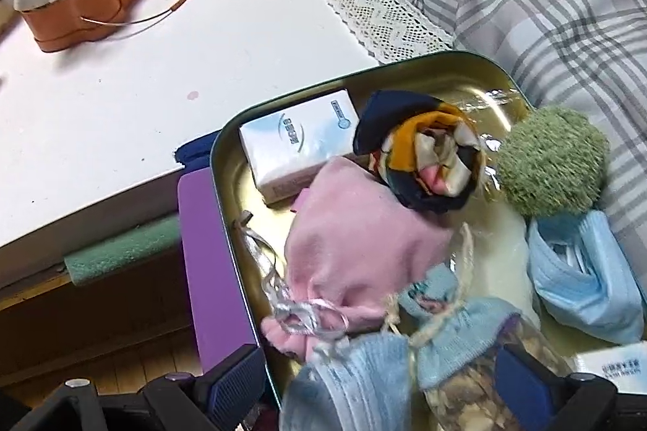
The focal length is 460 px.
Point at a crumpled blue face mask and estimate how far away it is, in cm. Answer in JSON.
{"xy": [349, 417], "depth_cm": 16.2}
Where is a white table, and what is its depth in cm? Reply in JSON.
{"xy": [89, 107], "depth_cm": 34.9}
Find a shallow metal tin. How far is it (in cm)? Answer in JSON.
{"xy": [231, 138], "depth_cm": 27.2}
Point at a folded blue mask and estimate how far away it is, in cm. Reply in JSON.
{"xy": [590, 274], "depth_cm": 22.3}
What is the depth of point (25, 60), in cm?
39.0
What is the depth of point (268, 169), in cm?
26.0
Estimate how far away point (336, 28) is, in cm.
38.0
